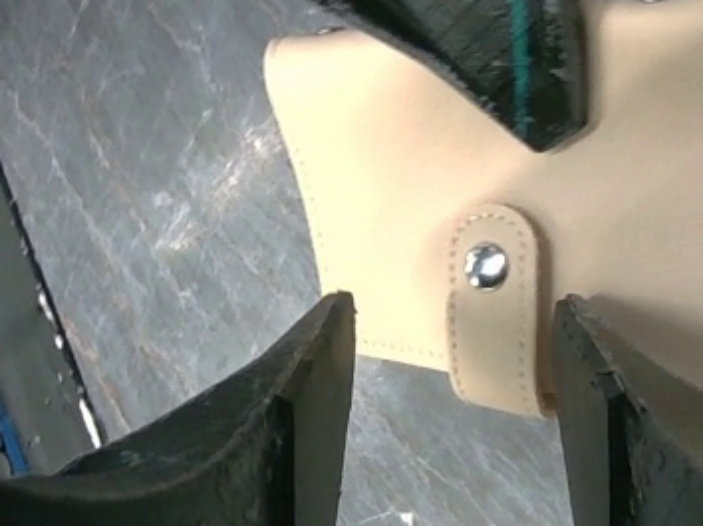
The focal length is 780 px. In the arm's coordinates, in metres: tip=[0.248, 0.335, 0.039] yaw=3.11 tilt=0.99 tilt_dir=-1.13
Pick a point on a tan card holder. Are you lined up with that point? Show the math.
Tan card holder: pixel (457, 231)
Going straight down, the gripper lands at: (482, 303)
Gap right in the image ≈ -0.005 m
Gap up in the image ≈ 0.015 m
Image right, in the arm's axes = (cos(yaw), sin(yaw)) = (cos(3.11), sin(3.11)) = (-1.000, 0.032)
Image up, in the arm's axes = (-sin(yaw), cos(yaw)) = (-0.032, -1.000)
Move = gap right * image right + gap up * image up = -0.005 * (-1.000, 0.032) + 0.015 * (-0.032, -1.000) = (0.005, -0.015) m
Target = tip + move = (0.248, 0.335) + (0.005, -0.015) = (0.253, 0.320) m
Distance to move = sqrt(0.005^2 + (-0.015)^2) = 0.016 m
Lined up (within 0.02 m)? 0.016 < 0.02, so yes
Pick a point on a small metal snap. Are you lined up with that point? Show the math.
Small metal snap: pixel (485, 261)
Going straight down, the gripper lands at: (482, 303)
Gap right in the image ≈ 0.002 m
Gap up in the image ≈ 0.009 m
Image right, in the arm's axes = (cos(yaw), sin(yaw)) = (cos(3.11), sin(3.11)) = (-1.000, 0.032)
Image up, in the arm's axes = (-sin(yaw), cos(yaw)) = (-0.032, -1.000)
Move = gap right * image right + gap up * image up = 0.002 * (-1.000, 0.032) + 0.009 * (-0.032, -1.000) = (-0.002, -0.009) m
Target = tip + move = (0.248, 0.335) + (-0.002, -0.009) = (0.246, 0.326) m
Distance to move = sqrt((-0.002)^2 + (-0.009)^2) = 0.009 m
Lined up (within 0.02 m)? 0.009 < 0.02, so yes
